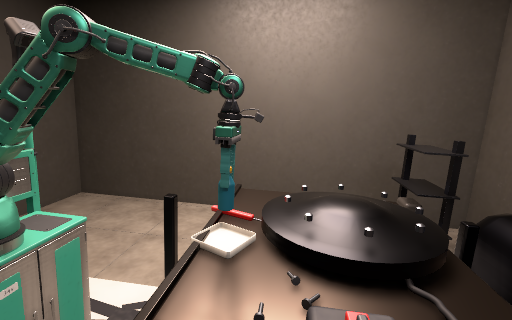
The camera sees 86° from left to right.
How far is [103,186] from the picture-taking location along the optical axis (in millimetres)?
3497

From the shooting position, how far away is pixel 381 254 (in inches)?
27.47

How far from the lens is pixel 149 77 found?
3.16 metres

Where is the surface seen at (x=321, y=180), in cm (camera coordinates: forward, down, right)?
(310.5, 23.3, 74.5)

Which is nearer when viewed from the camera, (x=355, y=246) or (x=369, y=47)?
(x=355, y=246)

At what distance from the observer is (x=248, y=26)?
2918mm

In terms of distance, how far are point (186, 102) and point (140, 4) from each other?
117.1cm

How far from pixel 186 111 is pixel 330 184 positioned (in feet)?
6.10

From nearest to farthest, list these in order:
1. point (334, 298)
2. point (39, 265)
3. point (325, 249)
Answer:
point (334, 298) → point (325, 249) → point (39, 265)

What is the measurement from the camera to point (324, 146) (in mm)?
3034

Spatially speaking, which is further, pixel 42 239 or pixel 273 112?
pixel 273 112

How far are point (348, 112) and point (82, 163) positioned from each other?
329.9 cm

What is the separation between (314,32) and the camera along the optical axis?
284.1 cm

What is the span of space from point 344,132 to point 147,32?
246.7 cm

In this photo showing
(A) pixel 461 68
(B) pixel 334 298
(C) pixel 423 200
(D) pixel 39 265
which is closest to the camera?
(B) pixel 334 298

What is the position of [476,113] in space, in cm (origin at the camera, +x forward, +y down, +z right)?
(277.1, -47.2, 223.9)

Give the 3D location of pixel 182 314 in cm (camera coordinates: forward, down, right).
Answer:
(55.4, 31.3, -14.9)

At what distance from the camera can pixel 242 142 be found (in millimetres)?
3151

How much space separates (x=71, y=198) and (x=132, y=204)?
2.590 feet

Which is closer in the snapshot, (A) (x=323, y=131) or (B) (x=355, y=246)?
(B) (x=355, y=246)

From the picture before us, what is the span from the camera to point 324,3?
2.78 meters

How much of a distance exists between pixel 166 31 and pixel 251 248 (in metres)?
2.96

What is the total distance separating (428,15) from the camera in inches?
105.35
